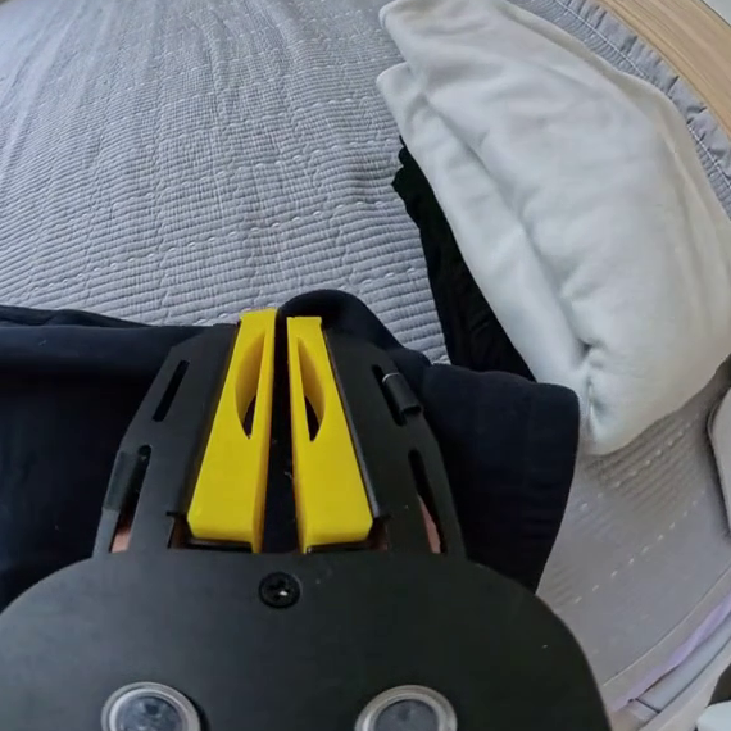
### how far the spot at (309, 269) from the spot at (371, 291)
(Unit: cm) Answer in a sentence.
They're about 5.1 cm apart.

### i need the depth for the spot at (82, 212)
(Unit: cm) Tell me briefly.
Maybe 26.0 cm.

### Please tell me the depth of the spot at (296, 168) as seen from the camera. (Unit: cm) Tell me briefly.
Maybe 28.9 cm.

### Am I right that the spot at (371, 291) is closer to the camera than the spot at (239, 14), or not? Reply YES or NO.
YES.

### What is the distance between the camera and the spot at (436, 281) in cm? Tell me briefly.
Depth: 25.6 cm.

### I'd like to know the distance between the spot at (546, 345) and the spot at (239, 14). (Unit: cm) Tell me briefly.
roughly 63.0 cm

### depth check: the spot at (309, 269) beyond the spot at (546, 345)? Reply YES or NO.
YES.

